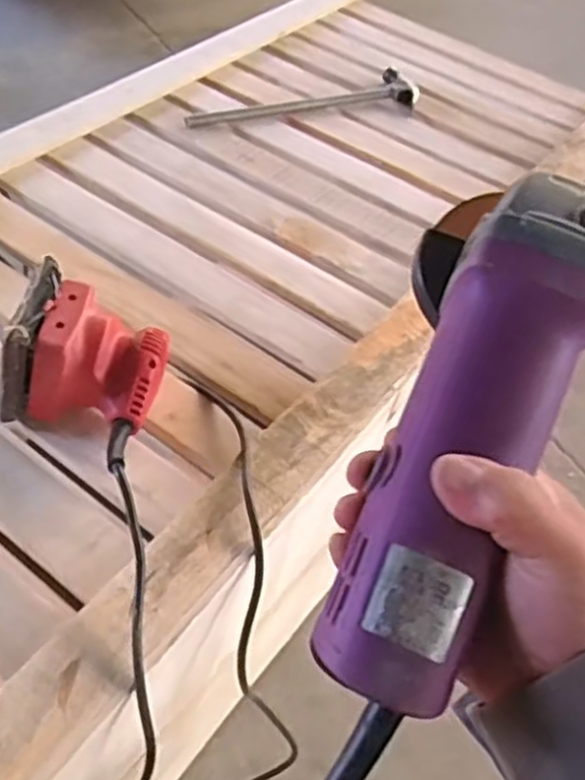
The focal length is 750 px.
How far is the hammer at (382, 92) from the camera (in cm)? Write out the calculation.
Opposite edges: (184, 117), (419, 96)
Real size parallel to the image plane ≈ 33.8 cm
Apparent size = √((419 − 184)² + (117 − 96)²) = 236 px
Distance = focal length × real size ÷ apparent size = 750 × 33.8 ÷ 236 = 107.4 cm
